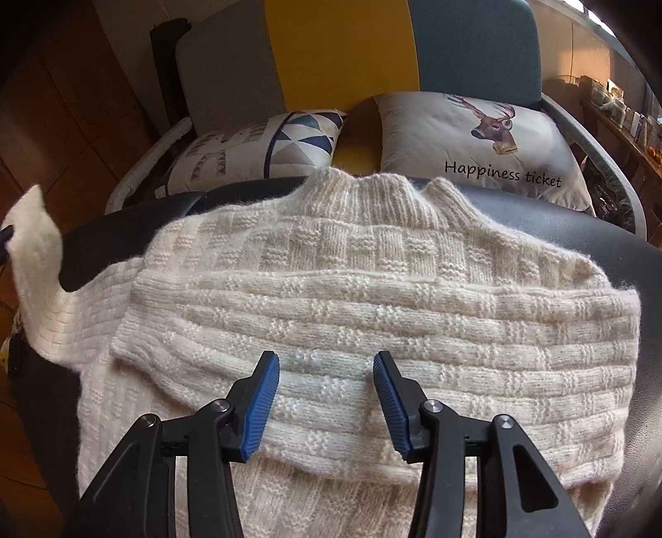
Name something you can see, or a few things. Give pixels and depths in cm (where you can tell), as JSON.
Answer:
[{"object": "black leather tabletop", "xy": [599, 244]}, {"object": "cream basket-knit sweater", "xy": [371, 264], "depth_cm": 16.3}]

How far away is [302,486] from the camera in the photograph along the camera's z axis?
0.346 ft

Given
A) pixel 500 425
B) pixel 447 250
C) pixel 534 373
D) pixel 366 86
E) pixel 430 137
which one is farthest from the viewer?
pixel 366 86

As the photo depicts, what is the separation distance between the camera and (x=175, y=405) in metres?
0.138

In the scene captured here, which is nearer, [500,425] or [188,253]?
[500,425]

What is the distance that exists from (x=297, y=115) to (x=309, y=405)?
651mm

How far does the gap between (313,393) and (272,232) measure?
119mm

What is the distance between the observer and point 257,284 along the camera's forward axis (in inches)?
6.35

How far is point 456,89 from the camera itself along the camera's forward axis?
0.443 meters

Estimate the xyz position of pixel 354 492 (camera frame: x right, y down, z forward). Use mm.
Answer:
(15, 105, 100)

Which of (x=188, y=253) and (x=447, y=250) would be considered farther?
(x=188, y=253)

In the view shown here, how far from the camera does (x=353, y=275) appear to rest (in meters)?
0.152

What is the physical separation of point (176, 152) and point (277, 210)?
2.562 ft

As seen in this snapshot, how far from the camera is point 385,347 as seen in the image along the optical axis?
129mm

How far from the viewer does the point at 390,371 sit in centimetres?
10.1

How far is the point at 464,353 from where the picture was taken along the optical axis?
0.118 meters

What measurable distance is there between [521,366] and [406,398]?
8.3 cm

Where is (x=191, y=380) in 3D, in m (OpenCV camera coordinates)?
(-0.082, 0.056, 0.134)
